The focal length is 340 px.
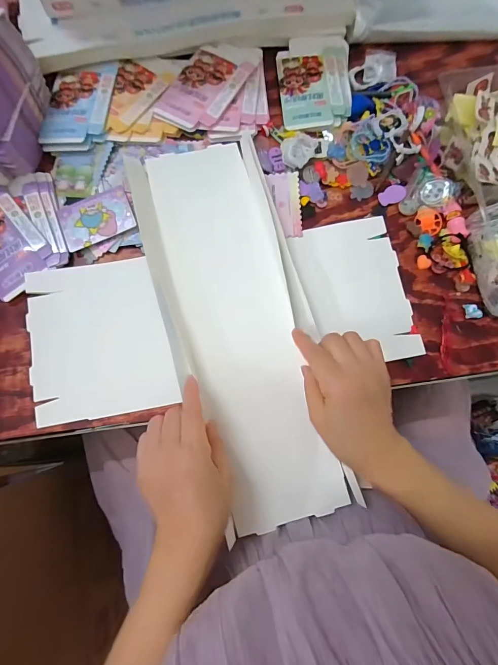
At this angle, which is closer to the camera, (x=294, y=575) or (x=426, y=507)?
(x=294, y=575)

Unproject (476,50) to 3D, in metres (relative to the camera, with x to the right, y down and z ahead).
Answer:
(0.335, -0.415, 0.497)

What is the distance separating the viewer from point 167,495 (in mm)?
283

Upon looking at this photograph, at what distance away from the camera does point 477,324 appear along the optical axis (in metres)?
0.41

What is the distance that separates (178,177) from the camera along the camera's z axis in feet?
1.43

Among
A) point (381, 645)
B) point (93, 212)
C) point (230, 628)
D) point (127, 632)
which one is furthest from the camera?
point (93, 212)

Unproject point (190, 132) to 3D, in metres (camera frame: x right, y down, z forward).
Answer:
(-0.077, -0.265, 0.448)

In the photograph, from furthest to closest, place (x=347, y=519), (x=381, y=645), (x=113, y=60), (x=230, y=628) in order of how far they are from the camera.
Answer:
(x=113, y=60) > (x=347, y=519) > (x=230, y=628) > (x=381, y=645)

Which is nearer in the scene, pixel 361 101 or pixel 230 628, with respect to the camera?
pixel 230 628

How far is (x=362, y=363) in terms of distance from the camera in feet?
1.03

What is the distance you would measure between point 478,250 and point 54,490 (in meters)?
0.65

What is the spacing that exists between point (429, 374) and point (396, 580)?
23.8cm

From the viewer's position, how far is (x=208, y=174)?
0.44m

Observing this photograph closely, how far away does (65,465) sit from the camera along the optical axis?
50.9 cm

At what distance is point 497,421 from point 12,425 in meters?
0.75

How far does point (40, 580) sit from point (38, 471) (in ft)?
0.46

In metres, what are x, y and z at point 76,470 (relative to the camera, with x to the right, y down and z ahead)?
(-0.269, 0.215, 0.525)

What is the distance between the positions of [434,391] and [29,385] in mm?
548

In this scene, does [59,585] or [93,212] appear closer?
[93,212]

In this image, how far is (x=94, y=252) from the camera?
0.42 m

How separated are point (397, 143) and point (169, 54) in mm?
335

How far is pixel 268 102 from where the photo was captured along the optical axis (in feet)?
1.54

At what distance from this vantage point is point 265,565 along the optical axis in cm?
25.0
